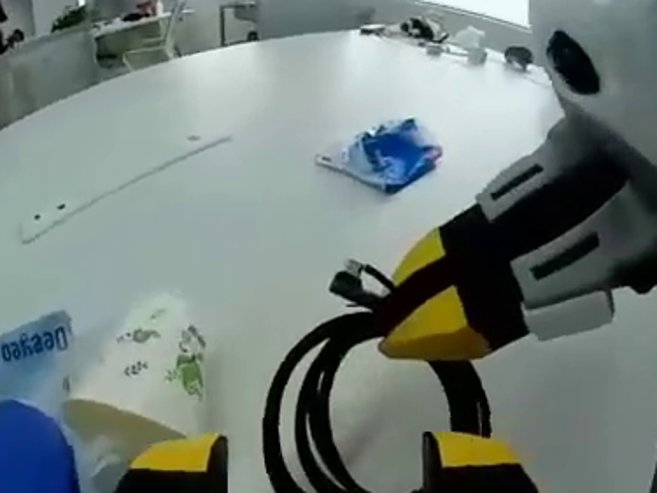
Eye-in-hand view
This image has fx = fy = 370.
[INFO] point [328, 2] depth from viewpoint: 2.42 metres
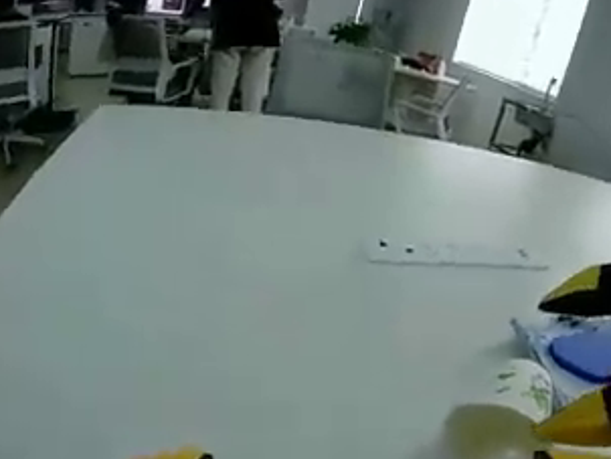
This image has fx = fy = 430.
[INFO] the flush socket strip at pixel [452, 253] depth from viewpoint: 0.53 metres
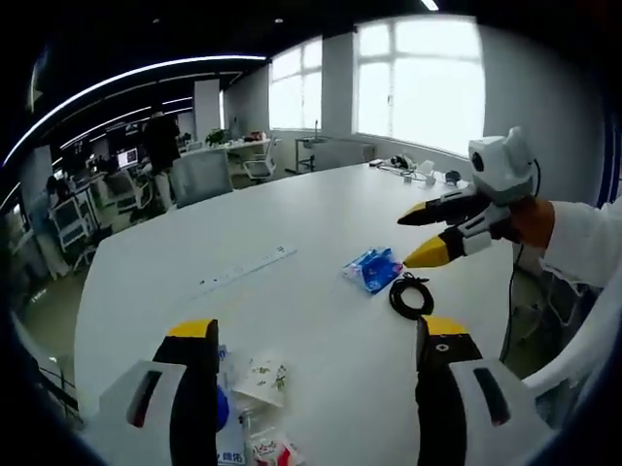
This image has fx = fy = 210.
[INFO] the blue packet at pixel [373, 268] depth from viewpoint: 0.47 metres
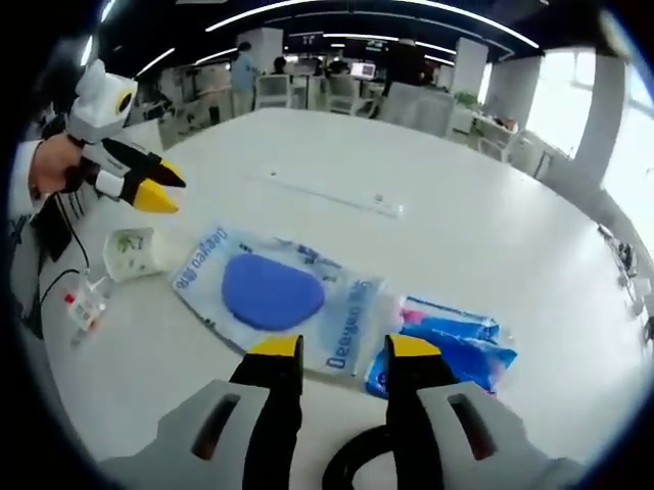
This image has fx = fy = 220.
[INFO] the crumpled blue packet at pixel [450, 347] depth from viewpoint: 0.15 metres
